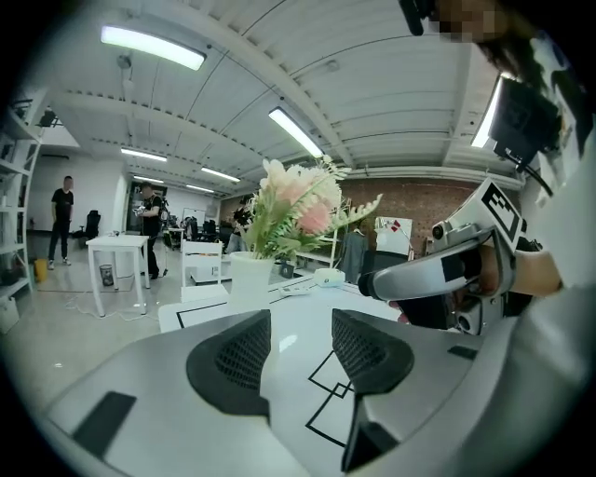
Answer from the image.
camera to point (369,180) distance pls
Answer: About 284.8 centimetres
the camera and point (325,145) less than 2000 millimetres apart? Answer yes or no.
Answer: No
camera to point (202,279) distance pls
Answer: About 192.8 centimetres
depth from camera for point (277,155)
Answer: About 314.8 centimetres
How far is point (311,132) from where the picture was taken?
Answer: About 218.7 centimetres
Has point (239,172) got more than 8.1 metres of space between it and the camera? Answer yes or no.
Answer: No
